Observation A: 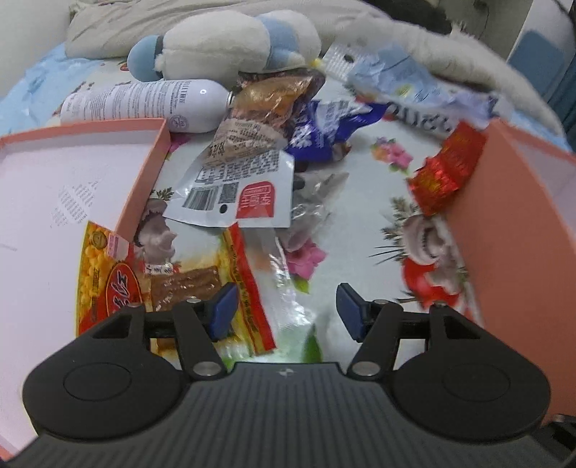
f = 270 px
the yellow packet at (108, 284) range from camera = 14.1 centimeters.
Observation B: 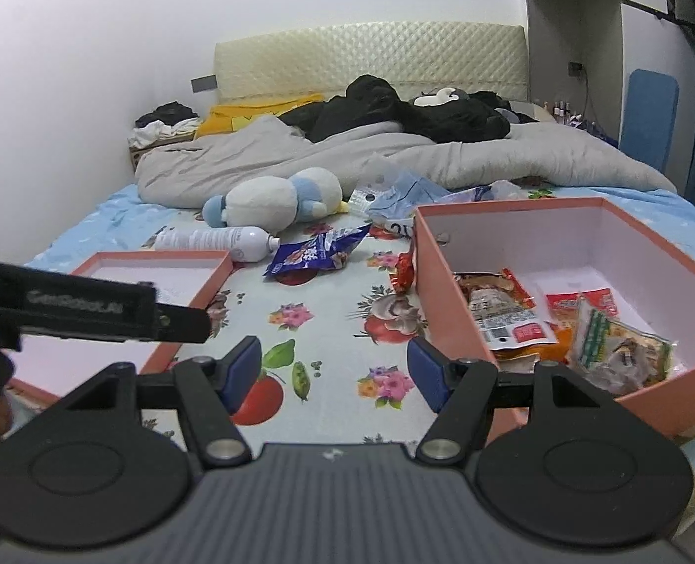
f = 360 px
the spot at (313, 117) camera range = 116.1 centimeters.
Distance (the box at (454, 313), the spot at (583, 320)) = 18.2 centimeters.
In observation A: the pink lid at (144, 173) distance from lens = 20.1 centimeters.
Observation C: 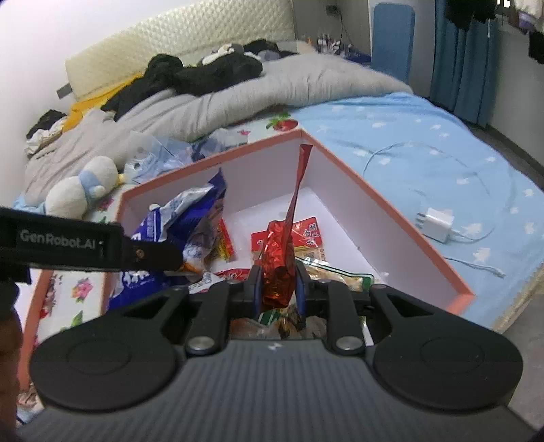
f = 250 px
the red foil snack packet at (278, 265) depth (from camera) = 12.6 centimeters.
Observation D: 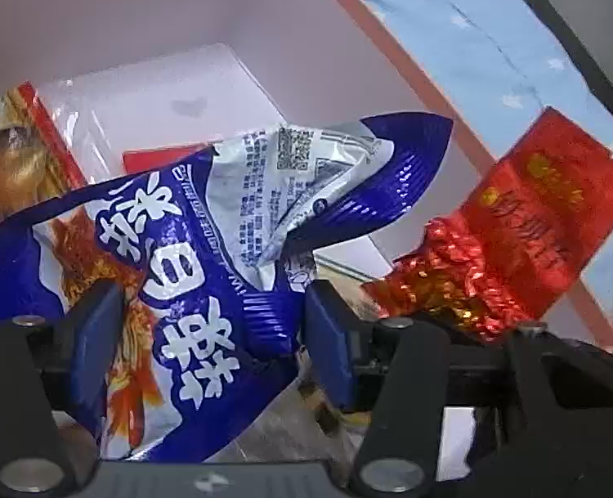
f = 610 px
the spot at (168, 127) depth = 38.4 centimeters.
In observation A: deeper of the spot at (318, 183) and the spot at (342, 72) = The spot at (342, 72).
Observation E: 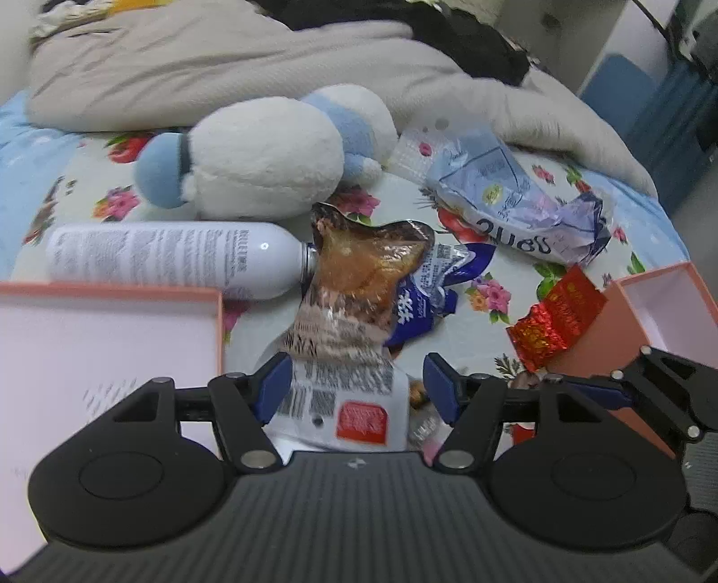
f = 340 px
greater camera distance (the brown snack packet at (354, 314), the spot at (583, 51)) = The spot at (583, 51).
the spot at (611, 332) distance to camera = 21.9 centimeters.
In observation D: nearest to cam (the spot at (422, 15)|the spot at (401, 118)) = The spot at (401, 118).
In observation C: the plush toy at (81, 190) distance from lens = 47.2 centimeters.
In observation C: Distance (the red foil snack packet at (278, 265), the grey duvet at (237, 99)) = 65.6 centimeters.
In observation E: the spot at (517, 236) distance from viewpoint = 34.5 centimeters.
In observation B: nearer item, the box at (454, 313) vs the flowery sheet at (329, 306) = The box.
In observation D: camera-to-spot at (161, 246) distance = 15.1 centimeters.
